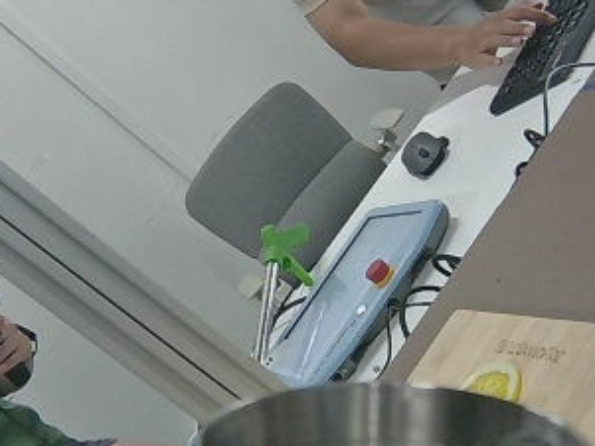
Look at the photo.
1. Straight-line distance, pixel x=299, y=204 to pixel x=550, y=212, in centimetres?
165.8 centimetres
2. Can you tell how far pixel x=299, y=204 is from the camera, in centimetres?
234.4 centimetres
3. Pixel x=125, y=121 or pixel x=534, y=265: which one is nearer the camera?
pixel x=534, y=265
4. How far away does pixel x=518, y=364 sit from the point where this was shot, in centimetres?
55.5 centimetres
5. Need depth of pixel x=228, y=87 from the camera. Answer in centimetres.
272.0 centimetres
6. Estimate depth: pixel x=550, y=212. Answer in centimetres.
69.7 centimetres
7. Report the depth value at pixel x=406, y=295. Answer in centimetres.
105.1 centimetres
